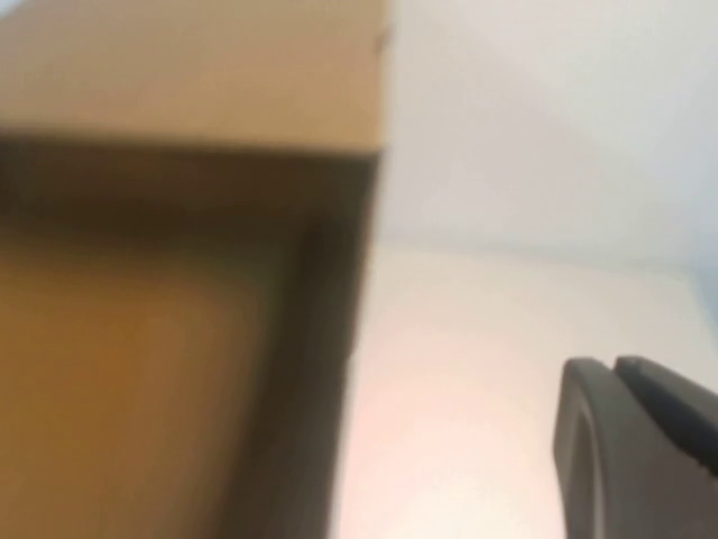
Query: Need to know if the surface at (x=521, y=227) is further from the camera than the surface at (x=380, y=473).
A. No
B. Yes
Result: B
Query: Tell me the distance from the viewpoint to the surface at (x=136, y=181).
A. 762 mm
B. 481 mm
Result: B
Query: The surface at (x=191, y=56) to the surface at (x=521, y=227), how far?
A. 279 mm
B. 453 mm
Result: B
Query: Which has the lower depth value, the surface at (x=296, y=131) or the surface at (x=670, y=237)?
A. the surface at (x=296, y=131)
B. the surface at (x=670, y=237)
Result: A
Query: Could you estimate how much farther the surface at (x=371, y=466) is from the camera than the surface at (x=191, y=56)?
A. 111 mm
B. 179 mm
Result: A
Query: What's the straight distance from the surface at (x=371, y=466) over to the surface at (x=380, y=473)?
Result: 9 mm.
